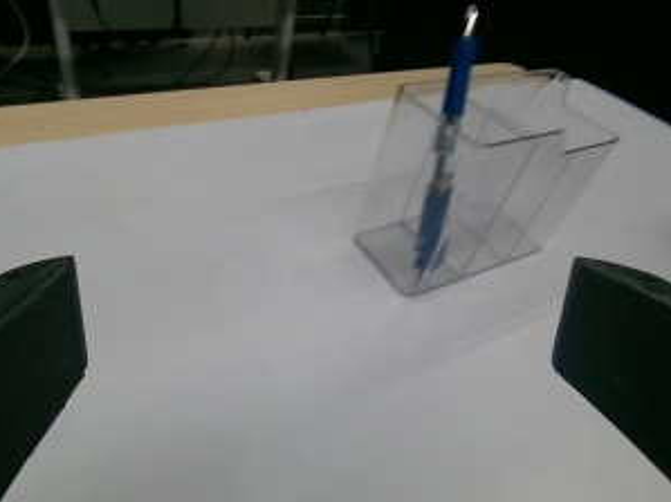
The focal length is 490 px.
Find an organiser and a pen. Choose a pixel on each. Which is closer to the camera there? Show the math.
Organiser: pixel (532, 189), depth ≈ 26.3 cm
Pen: pixel (440, 169), depth ≈ 23.6 cm
Depths: 23.6 < 26.3
Closer: pen
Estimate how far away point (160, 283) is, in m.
0.27
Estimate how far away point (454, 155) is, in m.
0.23
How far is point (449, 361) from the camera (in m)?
0.25
